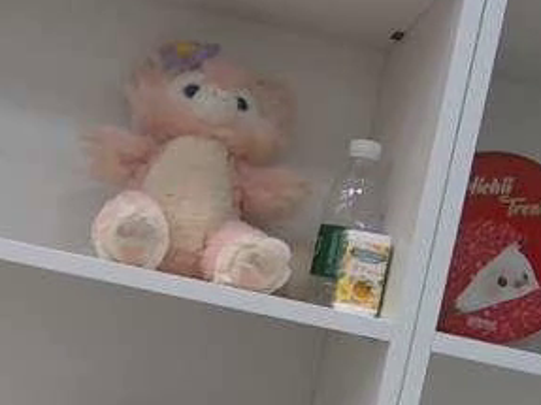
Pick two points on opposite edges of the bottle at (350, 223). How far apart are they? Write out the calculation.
True size ~ 6.3 cm
Endpoints: (321, 218), (382, 229)
Size in pixels = sqrt((382 - 321)**2 + (229 - 218)**2) = 62 px
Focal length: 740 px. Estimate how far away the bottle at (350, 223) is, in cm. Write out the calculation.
Depth = focal length * true size / size in pixels = 740 * 6.3 / 62 = 75.2 cm
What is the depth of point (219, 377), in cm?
90.1
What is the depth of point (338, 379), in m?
0.804
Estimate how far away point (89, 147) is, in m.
0.779
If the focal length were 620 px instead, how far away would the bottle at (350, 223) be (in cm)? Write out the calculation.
Depth = focal length * true size / size in pixels = 620 * 6.3 / 62 = 63.0 cm
